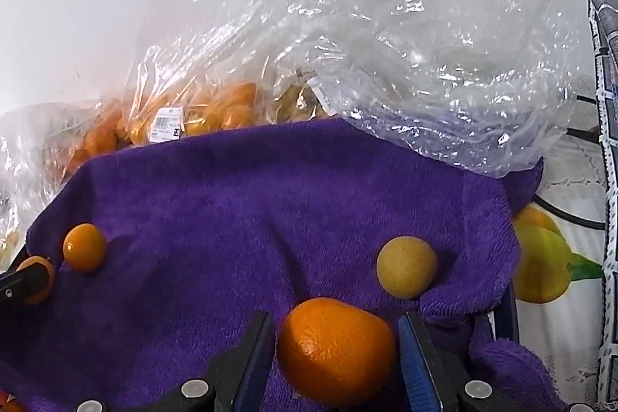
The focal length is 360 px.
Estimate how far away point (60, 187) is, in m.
0.318
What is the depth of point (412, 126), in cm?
18.9
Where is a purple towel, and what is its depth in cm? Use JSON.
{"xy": [240, 211], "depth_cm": 22.6}
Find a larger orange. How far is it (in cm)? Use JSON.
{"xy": [337, 352], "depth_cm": 10.7}
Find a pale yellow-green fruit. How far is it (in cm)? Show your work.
Pixel: (407, 267)
Endpoints: (396, 298), (416, 237)
Apparent span = √((416 − 396)² + (298 − 237)²) = 64 px
True span ≈ 2.7 cm
Depth = focal length × true span / apparent span = 360 × 2.7 / 64 = 15.2 cm
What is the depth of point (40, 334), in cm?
18.4
